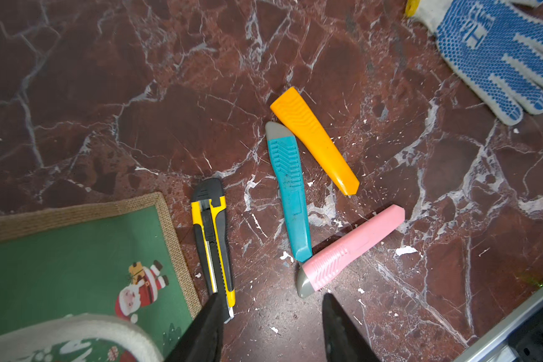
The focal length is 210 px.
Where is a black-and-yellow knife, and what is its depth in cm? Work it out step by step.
Pixel: (209, 204)
Opposite edges: (198, 252), (228, 249)
Apparent span = √((228 − 198)² + (252 − 249)²) = 30 px
Actual span ≈ 3.4 cm
Distance from the camera = focal length × actual span / apparent span = 210 × 3.4 / 30 = 23.8 cm
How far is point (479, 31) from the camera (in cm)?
25.6
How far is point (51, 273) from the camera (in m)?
0.14
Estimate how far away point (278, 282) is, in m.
0.26
